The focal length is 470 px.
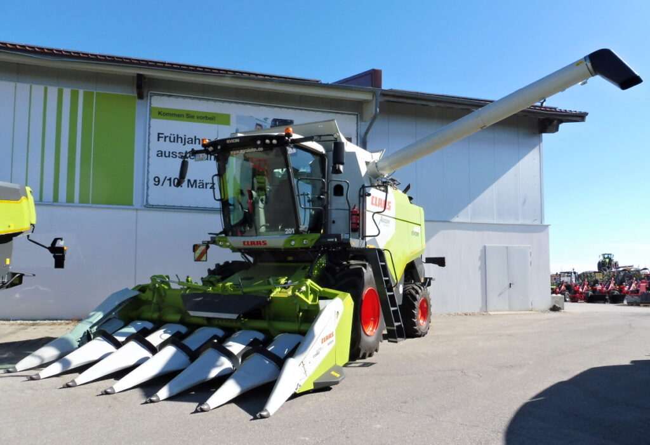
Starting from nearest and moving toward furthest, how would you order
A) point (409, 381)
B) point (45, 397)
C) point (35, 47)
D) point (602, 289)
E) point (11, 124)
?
1. point (45, 397)
2. point (409, 381)
3. point (11, 124)
4. point (35, 47)
5. point (602, 289)

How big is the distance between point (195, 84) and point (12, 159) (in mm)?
4398

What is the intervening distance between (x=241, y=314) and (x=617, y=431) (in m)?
3.73

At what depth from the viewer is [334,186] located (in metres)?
7.41

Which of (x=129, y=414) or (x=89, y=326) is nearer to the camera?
(x=129, y=414)

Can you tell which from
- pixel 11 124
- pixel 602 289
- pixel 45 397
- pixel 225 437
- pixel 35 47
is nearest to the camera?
pixel 225 437

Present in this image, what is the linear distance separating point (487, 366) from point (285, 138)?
4095 mm

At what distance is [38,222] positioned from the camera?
10.3m

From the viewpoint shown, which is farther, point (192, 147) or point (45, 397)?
point (192, 147)

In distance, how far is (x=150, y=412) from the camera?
404 cm

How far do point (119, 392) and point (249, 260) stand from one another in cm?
342

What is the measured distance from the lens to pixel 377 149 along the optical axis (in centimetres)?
1335

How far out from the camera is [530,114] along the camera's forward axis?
572 inches

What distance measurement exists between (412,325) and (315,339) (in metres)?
4.54

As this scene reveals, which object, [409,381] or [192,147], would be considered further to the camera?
[192,147]

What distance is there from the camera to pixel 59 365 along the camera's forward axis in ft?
16.8

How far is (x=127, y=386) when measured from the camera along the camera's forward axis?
454 cm

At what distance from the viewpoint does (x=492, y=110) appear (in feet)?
22.7

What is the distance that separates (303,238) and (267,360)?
217 centimetres

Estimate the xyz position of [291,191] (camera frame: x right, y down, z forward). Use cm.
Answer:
(-46, -42, 638)

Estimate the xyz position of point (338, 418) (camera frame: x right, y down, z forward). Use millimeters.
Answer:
(117, 1676, 3996)

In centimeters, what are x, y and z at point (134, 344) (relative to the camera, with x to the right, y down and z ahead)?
(-213, 136, 522)

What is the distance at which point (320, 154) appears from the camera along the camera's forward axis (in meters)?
6.92
